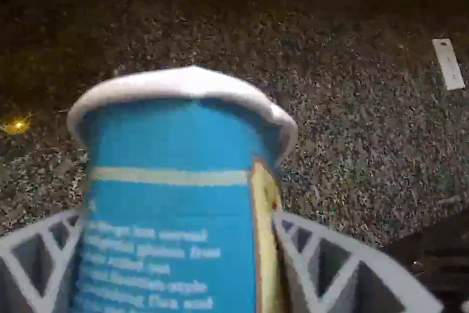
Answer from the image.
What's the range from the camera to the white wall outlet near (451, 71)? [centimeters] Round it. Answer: Estimated at 97 centimetres.
